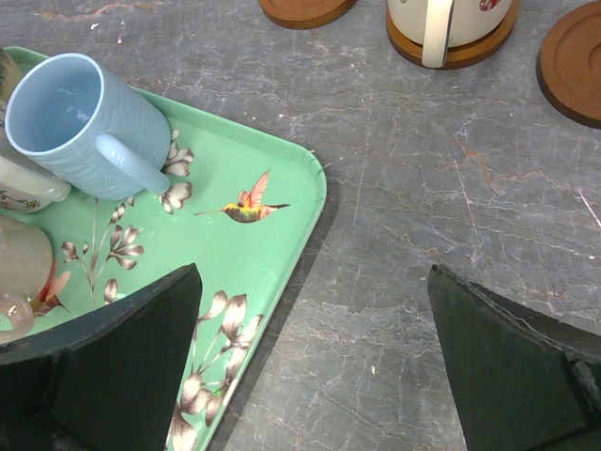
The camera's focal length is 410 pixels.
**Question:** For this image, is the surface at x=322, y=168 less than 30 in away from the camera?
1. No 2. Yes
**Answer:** 2

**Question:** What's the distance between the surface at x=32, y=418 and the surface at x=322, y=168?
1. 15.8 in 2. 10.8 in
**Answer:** 2

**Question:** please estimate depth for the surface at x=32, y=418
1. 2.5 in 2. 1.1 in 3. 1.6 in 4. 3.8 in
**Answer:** 1

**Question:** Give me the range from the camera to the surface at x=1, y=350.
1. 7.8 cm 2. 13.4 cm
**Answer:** 1

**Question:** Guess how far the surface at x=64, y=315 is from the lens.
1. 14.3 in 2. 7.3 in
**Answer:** 1

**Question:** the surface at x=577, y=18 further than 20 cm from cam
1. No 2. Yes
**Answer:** 2

